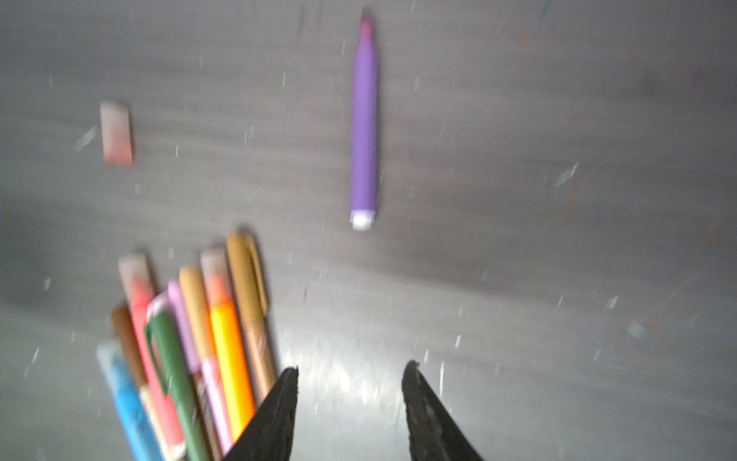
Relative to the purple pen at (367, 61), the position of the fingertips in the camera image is lower.
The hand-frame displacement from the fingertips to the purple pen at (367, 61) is 1.1 cm to the right, 10.3 cm up and 11.9 cm forward.
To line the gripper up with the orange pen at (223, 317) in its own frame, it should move 8.5 cm to the left and 4.0 cm down.
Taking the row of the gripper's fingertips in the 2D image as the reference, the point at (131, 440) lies below it.
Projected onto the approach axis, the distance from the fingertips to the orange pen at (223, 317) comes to 7.1 cm.
